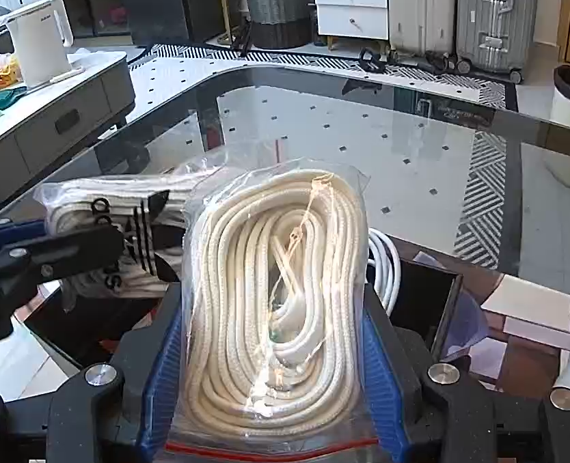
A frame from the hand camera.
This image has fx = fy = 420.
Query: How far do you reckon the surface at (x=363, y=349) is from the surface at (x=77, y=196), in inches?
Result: approx 5.3 in
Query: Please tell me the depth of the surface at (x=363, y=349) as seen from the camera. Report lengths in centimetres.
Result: The depth is 10.3 cm.
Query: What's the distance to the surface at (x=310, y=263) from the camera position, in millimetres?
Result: Estimated at 114 mm.
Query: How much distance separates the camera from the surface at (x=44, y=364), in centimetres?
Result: It's 23.9 cm away.
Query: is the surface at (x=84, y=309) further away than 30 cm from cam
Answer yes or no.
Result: no
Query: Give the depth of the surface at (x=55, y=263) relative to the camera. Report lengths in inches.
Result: That's 5.9 in.
